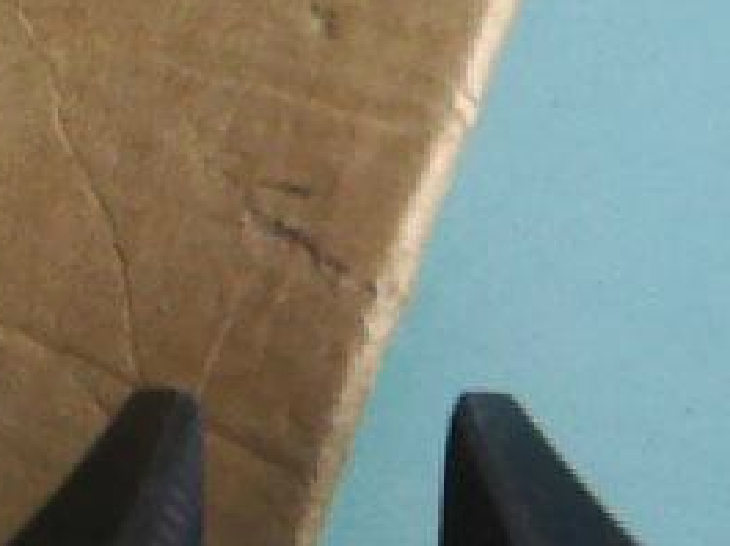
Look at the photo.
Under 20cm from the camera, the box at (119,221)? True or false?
True

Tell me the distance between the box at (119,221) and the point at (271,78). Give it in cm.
About 2.5cm

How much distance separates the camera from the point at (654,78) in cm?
About 25.0cm

